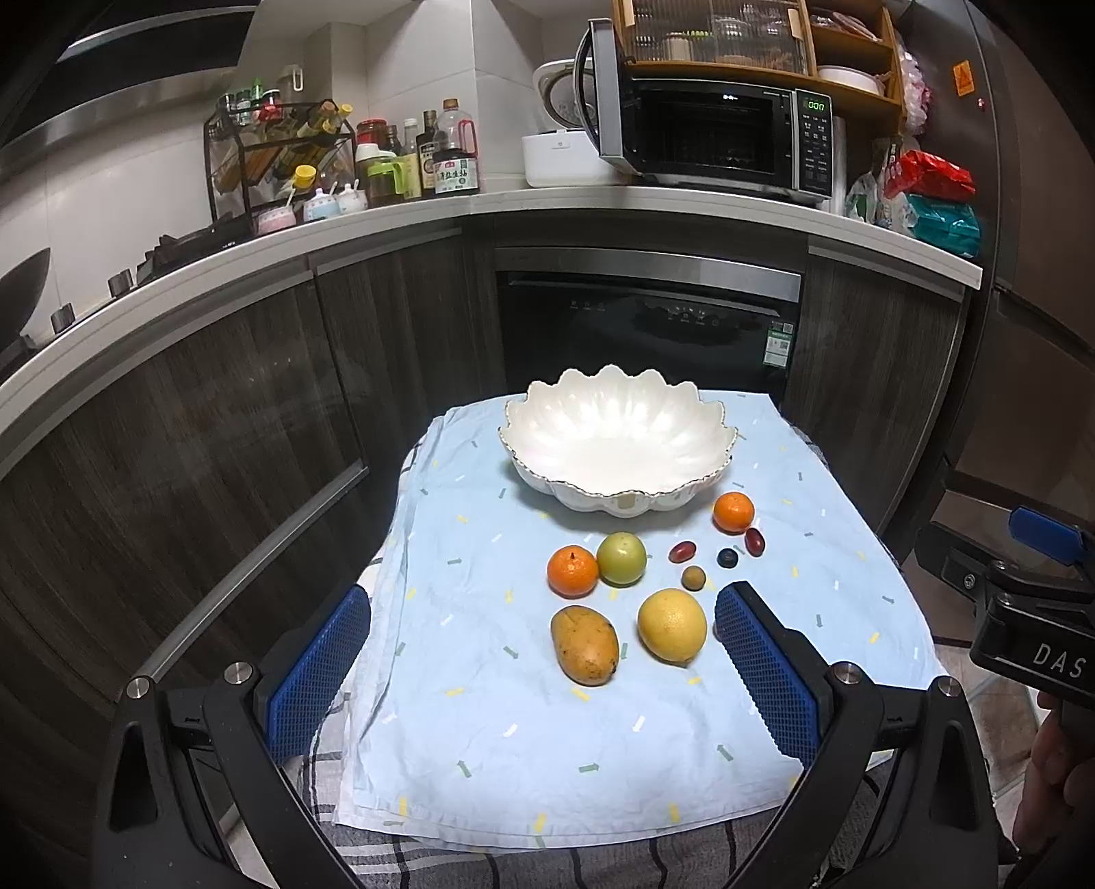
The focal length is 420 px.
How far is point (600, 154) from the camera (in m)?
0.457
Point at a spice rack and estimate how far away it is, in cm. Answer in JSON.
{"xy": [241, 183], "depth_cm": 55.1}
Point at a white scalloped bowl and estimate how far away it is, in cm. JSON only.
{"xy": [625, 446], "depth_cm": 55.5}
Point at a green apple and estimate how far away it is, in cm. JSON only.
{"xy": [621, 554], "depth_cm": 36.5}
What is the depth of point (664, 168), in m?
0.708
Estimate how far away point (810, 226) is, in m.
0.463
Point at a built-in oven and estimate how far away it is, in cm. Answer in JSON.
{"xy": [709, 322], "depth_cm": 66.9}
